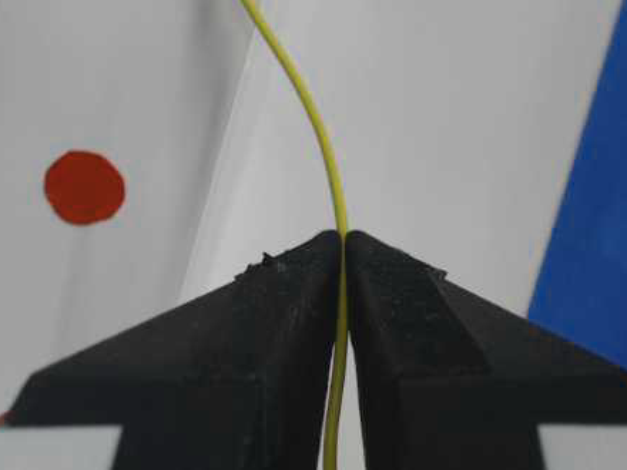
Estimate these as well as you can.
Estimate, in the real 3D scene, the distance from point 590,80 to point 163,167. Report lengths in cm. 11.0 centimeters
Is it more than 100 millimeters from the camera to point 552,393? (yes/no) No
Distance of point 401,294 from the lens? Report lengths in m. 0.114 meters
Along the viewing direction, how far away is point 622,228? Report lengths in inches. 9.4 inches
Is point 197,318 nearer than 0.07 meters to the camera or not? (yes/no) No
